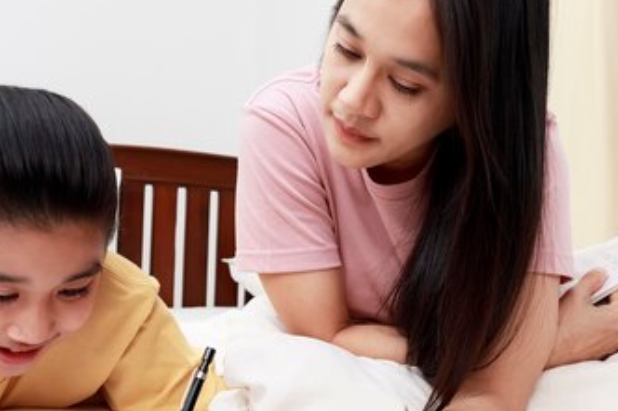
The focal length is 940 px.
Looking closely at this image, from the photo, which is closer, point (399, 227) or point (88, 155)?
point (88, 155)

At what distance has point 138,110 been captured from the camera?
250 centimetres

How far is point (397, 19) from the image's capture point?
86 cm

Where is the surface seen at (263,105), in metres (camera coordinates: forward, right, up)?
(1.04, -0.05, 0.11)

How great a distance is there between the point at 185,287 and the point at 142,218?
193 mm

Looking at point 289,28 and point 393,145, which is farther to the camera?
point 289,28

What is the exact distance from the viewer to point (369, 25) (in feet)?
2.87

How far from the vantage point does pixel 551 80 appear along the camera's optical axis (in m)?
1.68

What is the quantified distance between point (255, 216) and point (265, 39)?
1741 mm

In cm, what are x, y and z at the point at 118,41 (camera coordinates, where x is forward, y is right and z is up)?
(247, -50, 43)

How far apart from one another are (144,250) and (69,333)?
1.43m

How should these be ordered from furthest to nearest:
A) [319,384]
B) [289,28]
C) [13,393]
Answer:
1. [289,28]
2. [13,393]
3. [319,384]

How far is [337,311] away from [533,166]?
26cm

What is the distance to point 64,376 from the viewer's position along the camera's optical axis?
39.6 inches

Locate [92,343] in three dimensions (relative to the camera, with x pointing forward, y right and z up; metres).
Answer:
(0.98, -0.23, -0.15)

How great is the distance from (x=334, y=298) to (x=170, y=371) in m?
0.20

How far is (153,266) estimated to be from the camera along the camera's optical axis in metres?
2.17

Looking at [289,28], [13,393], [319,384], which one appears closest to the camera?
[319,384]

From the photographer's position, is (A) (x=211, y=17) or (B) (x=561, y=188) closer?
(B) (x=561, y=188)

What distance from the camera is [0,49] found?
233 cm

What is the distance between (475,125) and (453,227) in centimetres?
11

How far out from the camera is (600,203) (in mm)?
1603

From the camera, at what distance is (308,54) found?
2535mm
